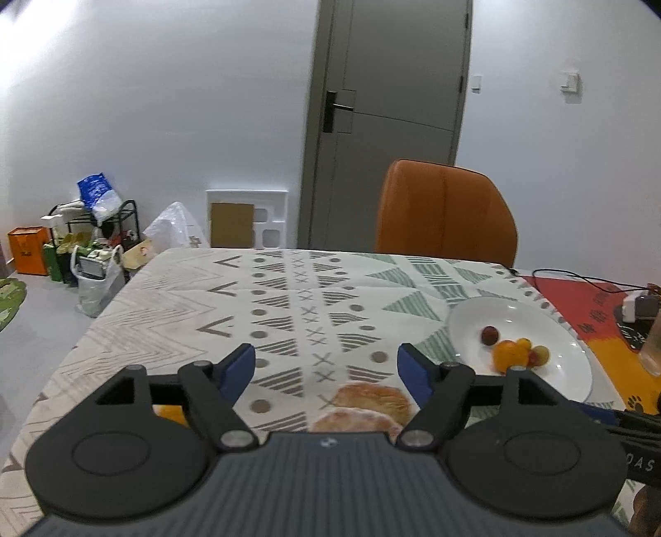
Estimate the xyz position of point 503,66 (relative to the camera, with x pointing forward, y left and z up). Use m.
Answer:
(1.080, -0.878, 1.046)

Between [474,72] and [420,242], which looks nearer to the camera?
[420,242]

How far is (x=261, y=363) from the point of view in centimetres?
29.2

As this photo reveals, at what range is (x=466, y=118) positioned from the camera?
4.912 feet

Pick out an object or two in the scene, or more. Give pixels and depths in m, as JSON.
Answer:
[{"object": "plate", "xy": [566, 343], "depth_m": 0.319}]

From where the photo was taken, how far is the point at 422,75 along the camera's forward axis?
4.655 feet

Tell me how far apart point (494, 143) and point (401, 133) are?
531 mm

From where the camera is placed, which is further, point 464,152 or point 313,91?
point 464,152

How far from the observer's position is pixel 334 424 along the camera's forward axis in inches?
9.22

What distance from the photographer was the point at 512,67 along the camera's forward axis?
3.344 feet

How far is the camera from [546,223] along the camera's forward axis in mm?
1001

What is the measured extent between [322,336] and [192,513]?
0.307m

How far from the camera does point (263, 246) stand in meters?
1.755

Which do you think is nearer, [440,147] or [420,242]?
[420,242]

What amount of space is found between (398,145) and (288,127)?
0.623 meters

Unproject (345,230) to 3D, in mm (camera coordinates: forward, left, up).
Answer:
(1815, -101, 271)

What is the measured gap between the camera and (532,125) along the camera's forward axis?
99.2 centimetres

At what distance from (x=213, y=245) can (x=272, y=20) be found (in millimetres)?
1337
